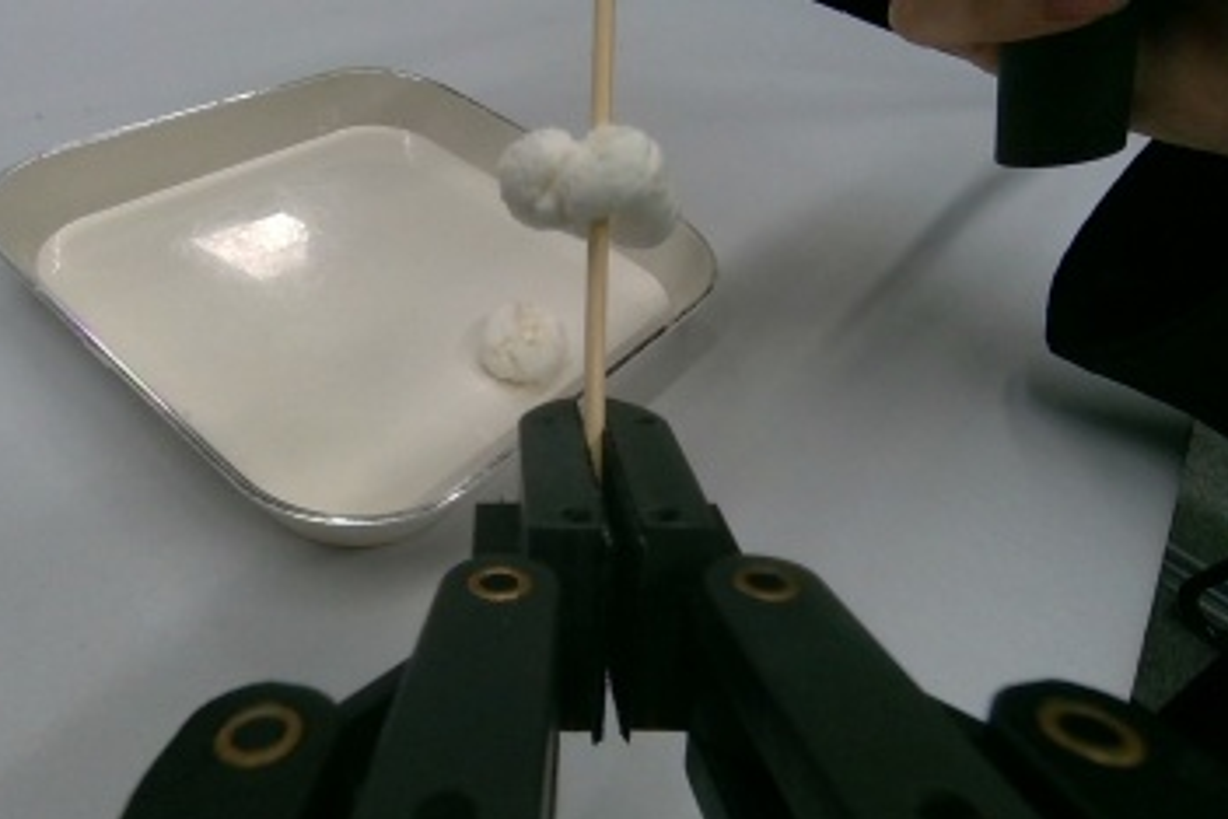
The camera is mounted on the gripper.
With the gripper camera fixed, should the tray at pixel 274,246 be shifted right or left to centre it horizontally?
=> right
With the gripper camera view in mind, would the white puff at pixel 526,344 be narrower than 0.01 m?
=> nope
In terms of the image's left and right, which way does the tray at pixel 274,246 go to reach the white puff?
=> right
